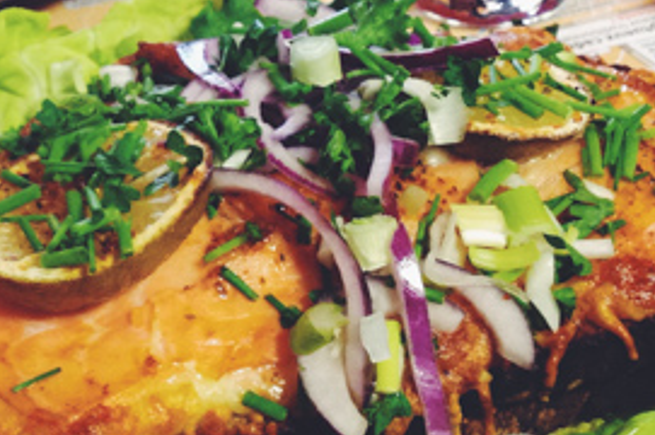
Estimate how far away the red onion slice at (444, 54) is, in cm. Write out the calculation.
Endpoints: (386, 60), (496, 44)
Actual span ≈ 2.4 cm
Span in the image = √((496 - 386)² + (60 - 44)²) = 111 px
Focal length ≈ 1720 px
Distance from the camera = focal length · actual span / span in the image = 1720 · 2.4 / 111 = 37.2 cm
